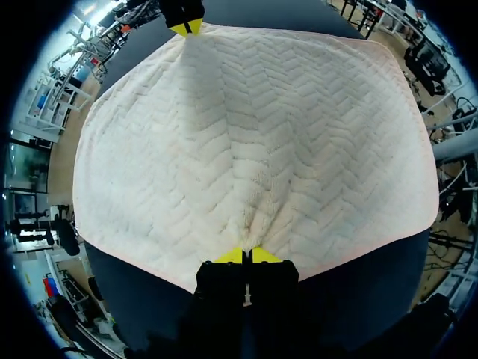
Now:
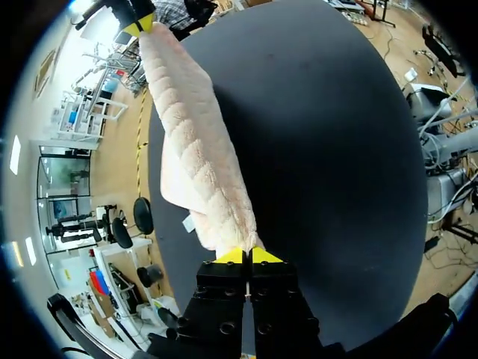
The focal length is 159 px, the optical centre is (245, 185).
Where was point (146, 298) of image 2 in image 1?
[101, 312]
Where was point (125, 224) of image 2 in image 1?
[74, 227]
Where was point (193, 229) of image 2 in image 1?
[117, 240]
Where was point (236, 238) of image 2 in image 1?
moved
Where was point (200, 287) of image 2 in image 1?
on the gripper
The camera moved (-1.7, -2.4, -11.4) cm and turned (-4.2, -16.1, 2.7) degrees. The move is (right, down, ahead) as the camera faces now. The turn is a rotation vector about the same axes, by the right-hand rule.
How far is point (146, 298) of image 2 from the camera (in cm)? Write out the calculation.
Match in image 1: (101, 312)
Lens distortion: too large to triangulate
Depth by eye: about 189.6 cm
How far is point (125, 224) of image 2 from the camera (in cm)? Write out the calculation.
Match in image 1: (74, 227)
Lens distortion: too large to triangulate
Depth by eye: about 192.0 cm
